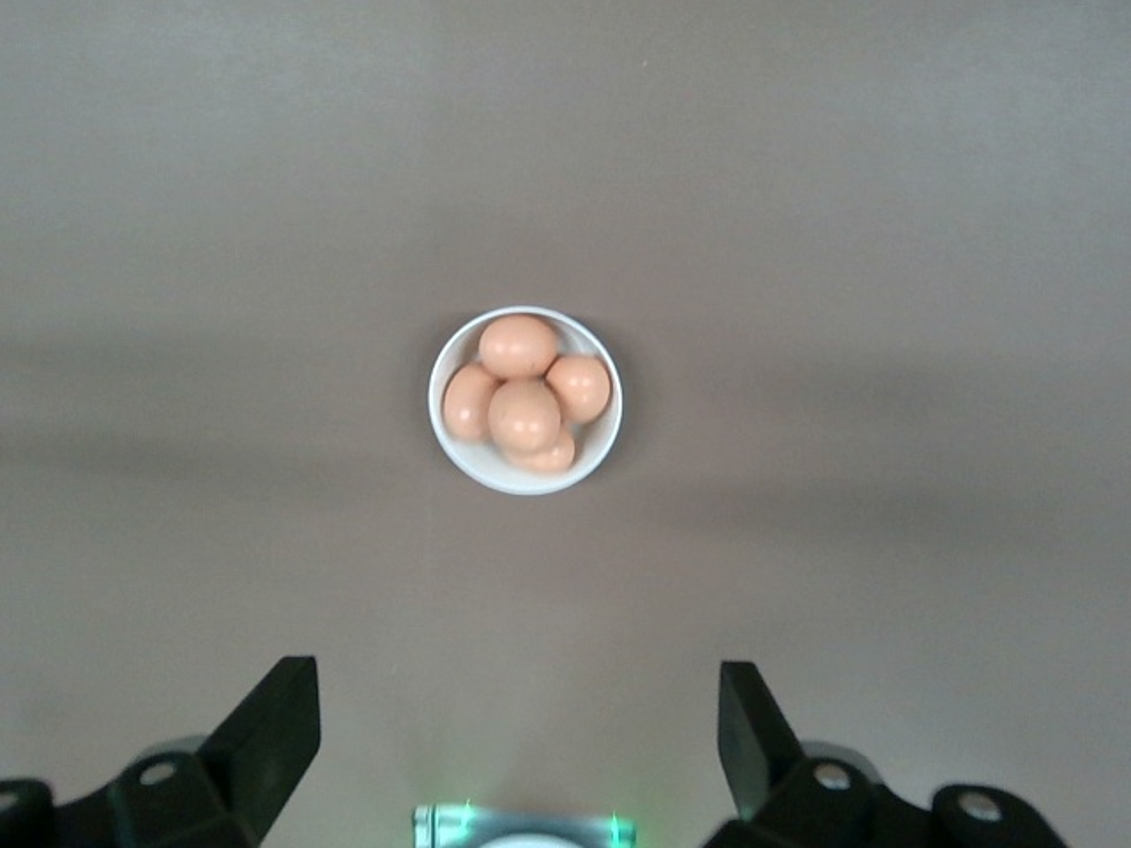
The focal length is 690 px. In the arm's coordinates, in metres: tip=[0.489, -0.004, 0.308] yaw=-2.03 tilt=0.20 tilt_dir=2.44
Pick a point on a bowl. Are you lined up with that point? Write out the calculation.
Bowl: pixel (481, 460)
Going straight down, the gripper lands at: (567, 392)
Gap right in the image ≈ -0.056 m
Gap up in the image ≈ -0.047 m
Image right, in the arm's axes = (cos(yaw), sin(yaw)) = (cos(-2.03), sin(-2.03)) = (-0.443, -0.896)
Image up, in the arm's axes = (-sin(yaw), cos(yaw)) = (0.896, -0.443)
Move = gap right × image right + gap up × image up = -0.056 × (-0.443, -0.896) + (-0.047) × (0.896, -0.443) = (-0.017, 0.071) m
Goal = tip + move = (0.489, -0.004) + (-0.017, 0.071) = (0.472, 0.067) m
Length of the move = √((-0.017)² + 0.071²) = 0.073 m
Lined up (within 0.02 m)? 0.073 ≥ 0.02, so no
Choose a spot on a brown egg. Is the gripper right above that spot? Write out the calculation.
Brown egg: pixel (516, 343)
Going straight down, the gripper lands at: (567, 392)
Gap right in the image ≈ -0.030 m
Gap up in the image ≈ 0.031 m
Image right, in the arm's axes = (cos(yaw), sin(yaw)) = (cos(-2.03), sin(-2.03)) = (-0.443, -0.896)
Image up, in the arm's axes = (-sin(yaw), cos(yaw)) = (0.896, -0.443)
Move = gap right × image right + gap up × image up = -0.030 × (-0.443, -0.896) + 0.031 × (0.896, -0.443) = (0.041, 0.013) m
Goal = tip + move = (0.489, -0.004) + (0.041, 0.013) = (0.530, 0.009) m
Length of the move = √(0.041² + 0.013²) = 0.043 m
Lined up (within 0.02 m)? 0.043 ≥ 0.02, so no
